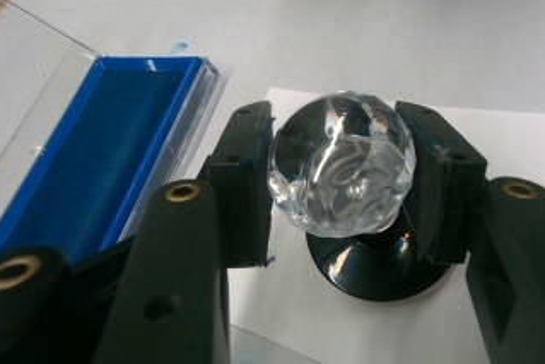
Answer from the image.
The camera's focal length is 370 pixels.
**What's the z-distance of the faceted crystal knob located at (342, 151) from the camera? Roughly is fine. Tell me briefly.**
72 mm.

**How much is the width of the faceted crystal knob located at (342, 151)? Roughly is fine. Tell me briefly.**
The faceted crystal knob located at (342, 151): about 29 mm.

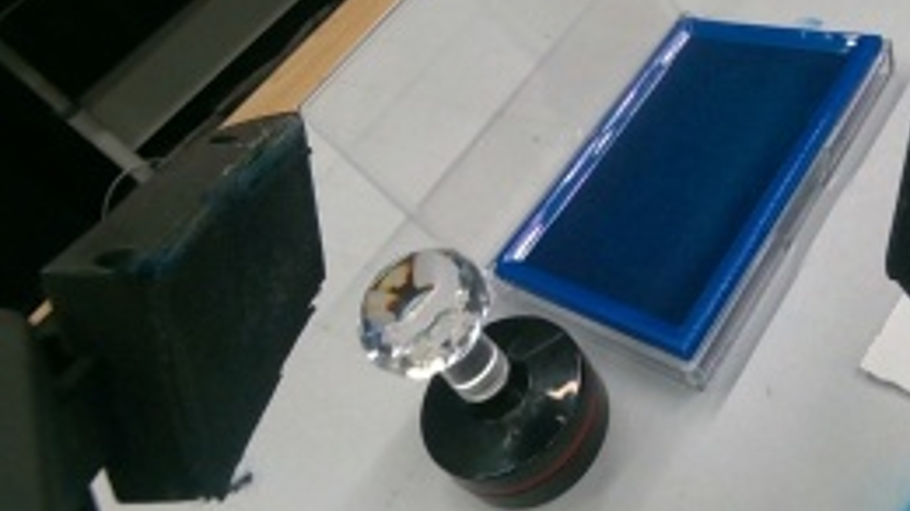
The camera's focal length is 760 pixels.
**What's the z-distance of the faceted crystal knob located at (425, 302) from the camera? Roughly is fine. Tell me briefly.**
185 mm.

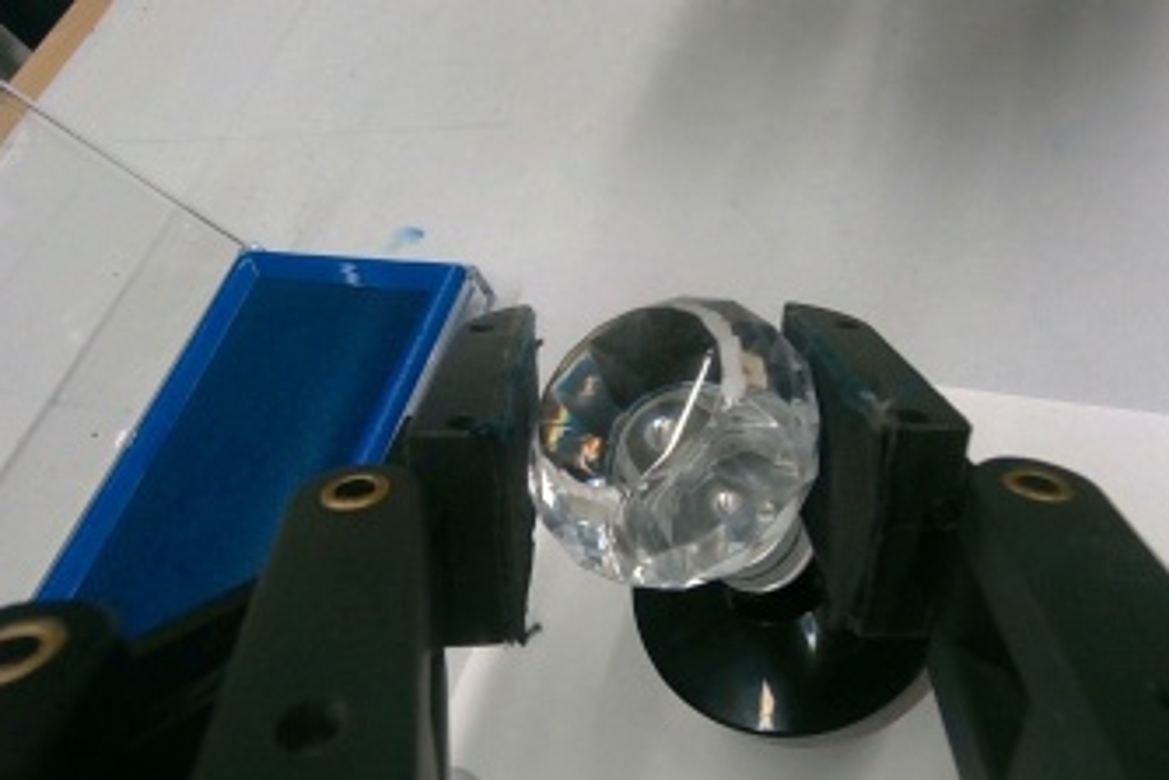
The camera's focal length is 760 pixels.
**What's the z-distance of the faceted crystal knob located at (673, 445) from the camera? Roughly is fine. Tell me briefly.**
71 mm.

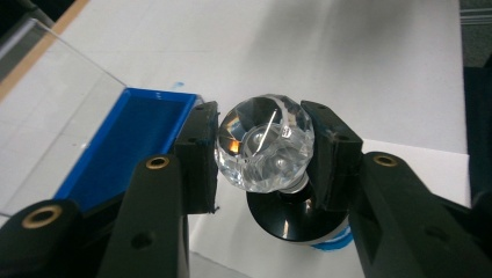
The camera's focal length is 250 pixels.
**What's the z-distance of the faceted crystal knob located at (265, 140) from the camera? Roughly is fine. Tell me briefly.**
69 mm.

